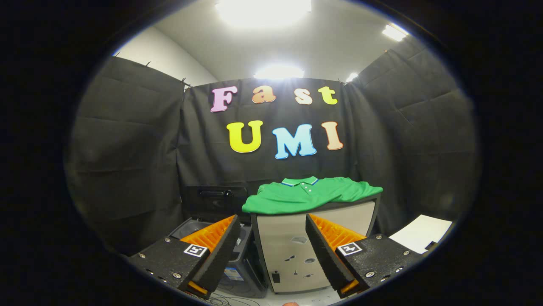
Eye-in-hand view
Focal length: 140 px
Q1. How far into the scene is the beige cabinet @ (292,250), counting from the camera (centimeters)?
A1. Around 33.4cm.

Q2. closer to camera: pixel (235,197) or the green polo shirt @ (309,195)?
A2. Looks like the green polo shirt @ (309,195).

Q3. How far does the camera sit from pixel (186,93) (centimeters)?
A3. Maybe 113.9cm.

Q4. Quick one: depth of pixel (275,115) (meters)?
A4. 1.229m.

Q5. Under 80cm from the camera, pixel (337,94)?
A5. No

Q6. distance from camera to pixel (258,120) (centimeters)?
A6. Maybe 122.4cm.

